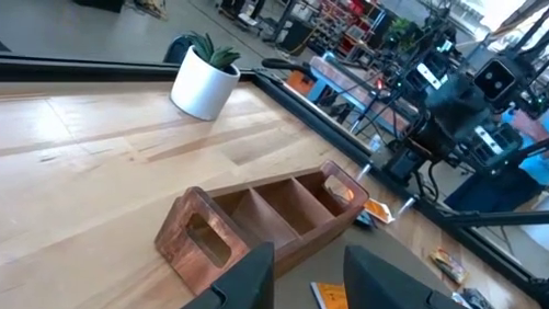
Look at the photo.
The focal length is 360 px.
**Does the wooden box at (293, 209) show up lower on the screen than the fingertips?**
no

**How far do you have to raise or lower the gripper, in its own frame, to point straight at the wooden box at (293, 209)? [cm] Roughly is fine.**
down 8 cm

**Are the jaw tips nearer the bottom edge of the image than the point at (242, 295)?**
no

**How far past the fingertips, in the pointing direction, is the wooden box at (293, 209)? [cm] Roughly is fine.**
25 cm

